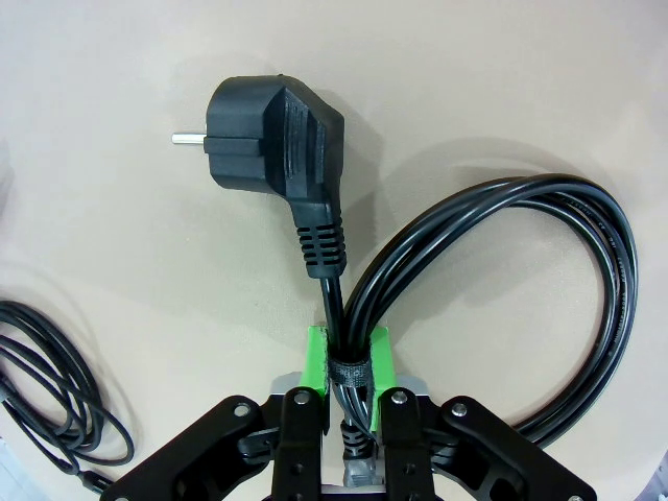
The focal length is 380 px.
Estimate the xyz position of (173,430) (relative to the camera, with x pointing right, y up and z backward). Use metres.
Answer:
(-0.093, -0.099, -0.188)

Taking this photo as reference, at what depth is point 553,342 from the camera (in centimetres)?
15.3

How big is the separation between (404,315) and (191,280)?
9.0 cm

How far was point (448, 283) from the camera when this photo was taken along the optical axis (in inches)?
5.74

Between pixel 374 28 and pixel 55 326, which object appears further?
pixel 55 326

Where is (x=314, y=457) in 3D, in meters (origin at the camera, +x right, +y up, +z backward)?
(-0.005, -0.046, -0.078)

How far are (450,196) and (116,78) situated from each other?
0.14m

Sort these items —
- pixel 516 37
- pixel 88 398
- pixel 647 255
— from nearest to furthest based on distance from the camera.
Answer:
pixel 516 37 → pixel 647 255 → pixel 88 398

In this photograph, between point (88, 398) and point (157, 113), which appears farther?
point (88, 398)

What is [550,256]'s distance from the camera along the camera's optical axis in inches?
5.46

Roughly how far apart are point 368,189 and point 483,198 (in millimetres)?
41

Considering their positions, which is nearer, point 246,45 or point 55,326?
point 246,45

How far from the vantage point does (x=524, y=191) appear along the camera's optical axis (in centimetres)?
12.0

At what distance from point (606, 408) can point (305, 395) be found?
0.619ft

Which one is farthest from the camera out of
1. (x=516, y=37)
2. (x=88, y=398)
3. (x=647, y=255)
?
(x=88, y=398)

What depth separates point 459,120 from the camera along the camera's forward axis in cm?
12.3

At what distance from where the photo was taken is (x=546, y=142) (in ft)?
0.40

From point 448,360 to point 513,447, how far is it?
0.08 metres

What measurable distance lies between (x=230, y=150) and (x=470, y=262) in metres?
0.10

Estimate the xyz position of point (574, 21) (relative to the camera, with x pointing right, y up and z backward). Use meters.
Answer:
(0.093, 0.091, -0.104)

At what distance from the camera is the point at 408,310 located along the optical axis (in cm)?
15.1

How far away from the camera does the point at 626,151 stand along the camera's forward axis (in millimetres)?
120

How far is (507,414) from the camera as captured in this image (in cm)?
17.0
